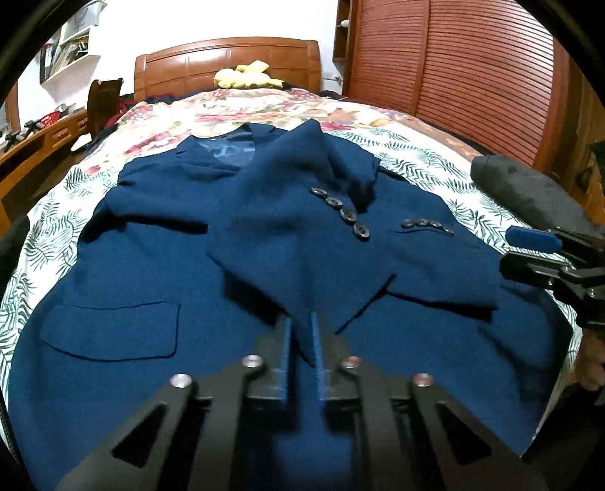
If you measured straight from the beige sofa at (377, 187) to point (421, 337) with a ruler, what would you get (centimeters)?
I can't answer that: there isn't a beige sofa in the photo.

camera to point (143, 216) distance pls
Use centimeters.
It's roughly 20 cm from the lens.

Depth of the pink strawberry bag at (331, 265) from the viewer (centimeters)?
No pink strawberry bag in view, so I can't say.

Is point (465, 342) further back in the scene than point (171, 221)?
No.

Under 20 cm from the camera, the flap pocket at (114, 328)?
Yes.

